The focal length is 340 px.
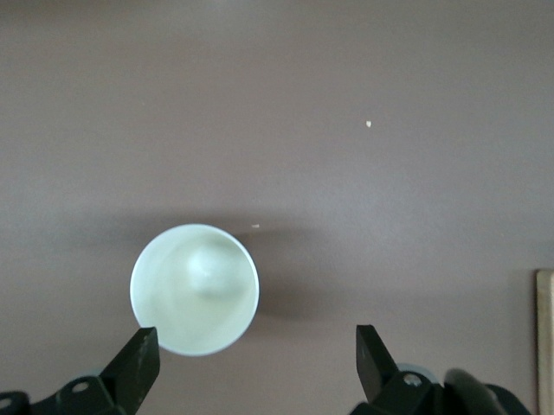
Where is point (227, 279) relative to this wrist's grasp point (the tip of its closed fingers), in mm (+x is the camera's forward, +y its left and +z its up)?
(108, 31, 2)

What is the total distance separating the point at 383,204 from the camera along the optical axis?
10.75 inches

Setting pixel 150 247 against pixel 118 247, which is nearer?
pixel 150 247

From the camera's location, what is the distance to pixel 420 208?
0.27 meters

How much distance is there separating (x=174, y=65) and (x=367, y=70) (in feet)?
0.54

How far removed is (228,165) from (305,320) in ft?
0.46

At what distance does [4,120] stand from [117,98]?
100 millimetres

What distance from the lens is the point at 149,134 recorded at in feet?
0.93

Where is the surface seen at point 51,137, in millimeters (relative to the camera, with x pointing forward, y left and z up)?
(285, 195, 61)

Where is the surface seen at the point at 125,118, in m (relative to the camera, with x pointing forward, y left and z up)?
(0.284, 0.130, 0.077)

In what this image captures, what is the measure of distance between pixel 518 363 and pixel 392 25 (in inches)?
11.57

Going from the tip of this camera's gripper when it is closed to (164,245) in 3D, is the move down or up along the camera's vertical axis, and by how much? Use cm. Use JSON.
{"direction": "up", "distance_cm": 3.6}

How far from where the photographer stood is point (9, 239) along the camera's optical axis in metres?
0.28

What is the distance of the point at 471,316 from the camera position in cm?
26.6

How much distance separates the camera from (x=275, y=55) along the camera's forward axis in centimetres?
28.2

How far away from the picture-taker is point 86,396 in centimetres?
9.9

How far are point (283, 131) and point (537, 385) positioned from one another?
28.5 cm

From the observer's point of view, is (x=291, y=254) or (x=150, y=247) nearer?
(x=150, y=247)

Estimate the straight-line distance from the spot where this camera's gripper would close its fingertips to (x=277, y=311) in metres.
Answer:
0.11

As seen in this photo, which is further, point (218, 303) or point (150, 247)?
point (218, 303)

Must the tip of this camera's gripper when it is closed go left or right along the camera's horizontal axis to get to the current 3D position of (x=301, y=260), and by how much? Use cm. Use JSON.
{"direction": "right", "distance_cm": 2.9}

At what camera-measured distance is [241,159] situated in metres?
0.28

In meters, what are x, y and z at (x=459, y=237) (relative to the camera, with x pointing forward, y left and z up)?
(0.270, -0.146, -0.023)

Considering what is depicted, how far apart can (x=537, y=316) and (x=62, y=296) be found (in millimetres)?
387

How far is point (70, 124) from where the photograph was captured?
0.935 feet
